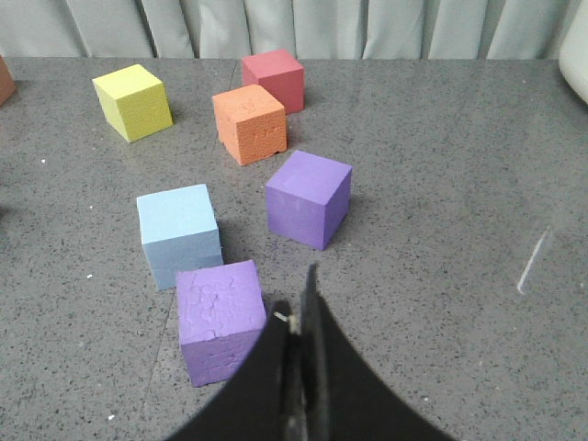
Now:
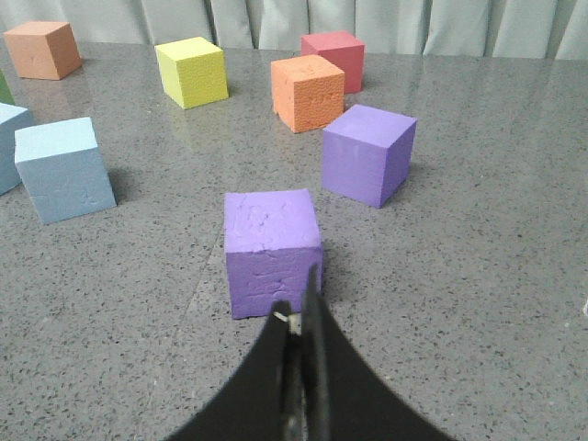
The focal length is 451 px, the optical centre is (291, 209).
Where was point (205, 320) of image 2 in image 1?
[168, 390]
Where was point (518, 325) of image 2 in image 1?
[440, 367]
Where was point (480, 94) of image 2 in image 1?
[416, 107]
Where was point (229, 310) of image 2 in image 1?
[189, 379]
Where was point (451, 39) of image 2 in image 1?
[388, 43]
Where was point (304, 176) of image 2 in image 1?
[252, 218]
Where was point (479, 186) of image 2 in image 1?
[411, 218]
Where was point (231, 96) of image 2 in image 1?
[175, 122]
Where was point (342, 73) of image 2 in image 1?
[282, 107]
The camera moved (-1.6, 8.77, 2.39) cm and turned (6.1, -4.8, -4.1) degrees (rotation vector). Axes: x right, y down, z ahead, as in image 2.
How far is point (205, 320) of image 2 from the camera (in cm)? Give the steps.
Match in image 1: (168, 390)
Lens distortion: small
Without the rotation = (168, 390) rotated by (-6.1, 4.8, 4.1) degrees = (188, 436)
Shift in y = 436 - 320 = 116 px
Pixels from centre = 436 - 209 = 227 px
Depth = (focal length · move down - pixels from centre · move ahead) / shift = (451 · 8.77 - 227 · 2.39) / 116 = (3955.27 - 542.53) / 116 = 3412.74 / 116 = 29.4 cm
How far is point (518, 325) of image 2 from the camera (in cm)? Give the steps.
Match in image 1: (440, 367)
Lens distortion: small
Without the rotation = (440, 367) rotated by (-6.1, 4.8, 4.1) degrees = (477, 442)
Shift in y = 442 - 325 = 117 px
Pixels from centre = 442 - 209 = 233 px
Depth = (focal length · move down - pixels from centre · move ahead) / shift = (451 · 8.77 - 233 · 2.39) / 117 = (3955.27 - 556.87) / 117 = 3398.4 / 117 = 29.0 cm
